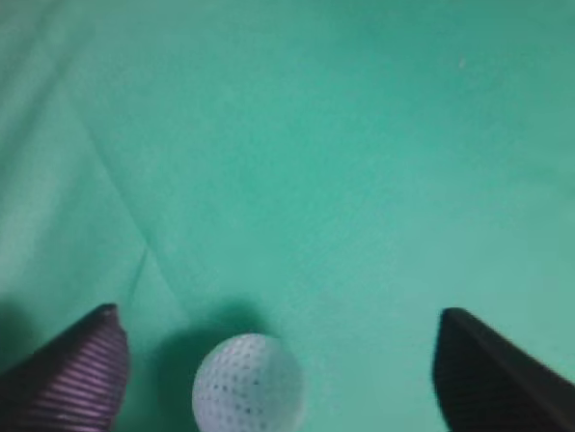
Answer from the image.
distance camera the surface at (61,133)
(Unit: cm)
26.3 cm

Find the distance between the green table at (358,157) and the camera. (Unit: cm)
26.7 cm

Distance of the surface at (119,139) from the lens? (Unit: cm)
26.5 cm

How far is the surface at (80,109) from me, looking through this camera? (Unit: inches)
10.7 in

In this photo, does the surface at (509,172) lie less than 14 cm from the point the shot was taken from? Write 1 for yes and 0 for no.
0

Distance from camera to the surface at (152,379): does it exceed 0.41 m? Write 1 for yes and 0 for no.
0

